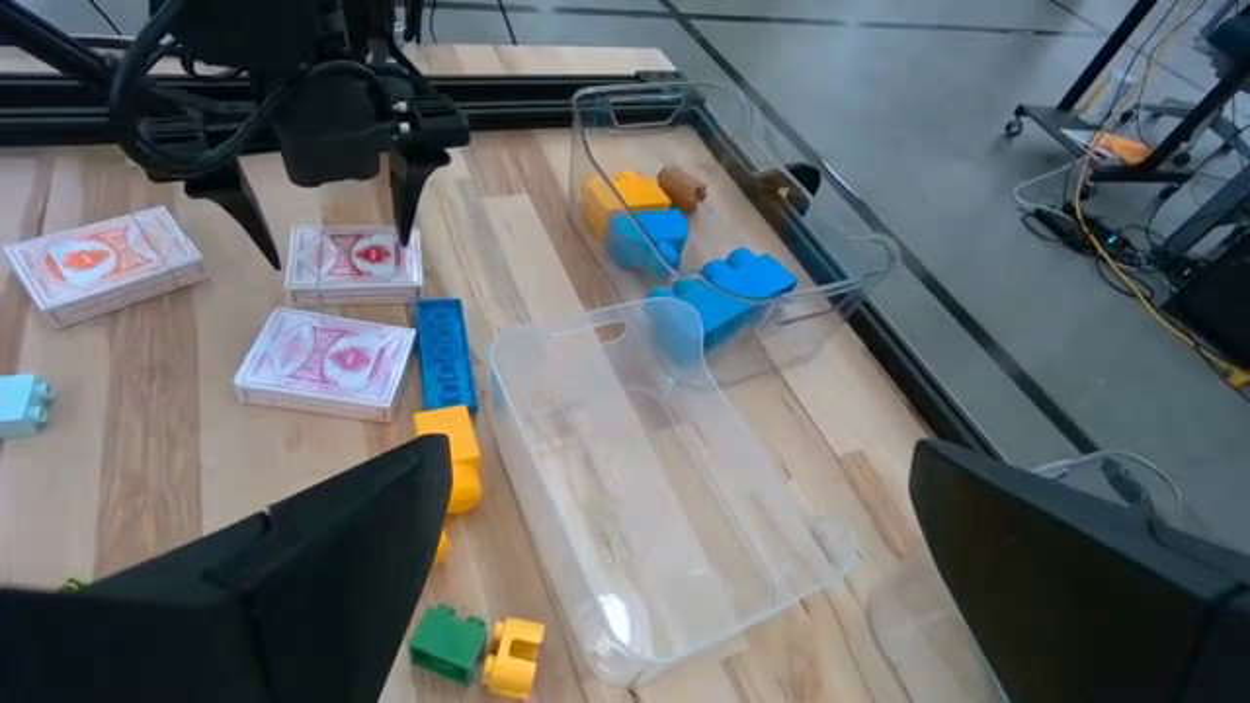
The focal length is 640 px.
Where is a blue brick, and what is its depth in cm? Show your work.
Pixel: (440, 311)
Opposite edges: (421, 358), (469, 353)
Span in the image = √((469 − 421)² + (358 − 353)²) = 48 px
Real span ≈ 3.2 cm
Depth = focal length × real span ÷ span in the image = 640 × 3.2 ÷ 48 = 42.7 cm
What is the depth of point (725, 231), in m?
0.614
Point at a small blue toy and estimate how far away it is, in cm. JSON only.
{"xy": [28, 393], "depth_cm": 34.8}
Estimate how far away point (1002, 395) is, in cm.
187.7
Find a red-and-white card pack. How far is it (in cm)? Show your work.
Pixel: (323, 368)
Opposite edges: (249, 352), (403, 378)
Span in the image = √((403 − 249)² + (378 − 352)²) = 156 px
Real span ≈ 9.5 cm
Depth = focal length × real span ÷ span in the image = 640 × 9.5 ÷ 156 = 39.0 cm
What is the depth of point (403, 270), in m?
0.466
